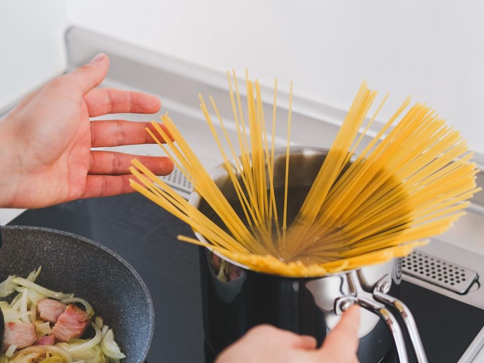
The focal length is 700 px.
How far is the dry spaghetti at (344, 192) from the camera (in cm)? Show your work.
Edges: (131, 166), (479, 190)
Real size ≈ 39.1 cm
Apparent size = √((479 - 131)² + (190 - 166)²) = 349 px
Depth = focal length · real size / apparent size = 700 · 39.1 / 349 = 78.4 cm
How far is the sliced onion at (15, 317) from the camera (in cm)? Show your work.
Edges: (3, 317), (29, 317)
Real size ≈ 3.1 cm
Apparent size = 29 - 3 = 26 px
Depth = focal length · real size / apparent size = 700 · 3.1 / 26 = 83.5 cm
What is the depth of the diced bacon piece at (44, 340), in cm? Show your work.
Edges: (34, 343), (55, 342)
Real size ≈ 2.4 cm
Apparent size = √((55 - 34)² + (343 - 342)²) = 21 px
Depth = focal length · real size / apparent size = 700 · 2.4 / 21 = 80.0 cm
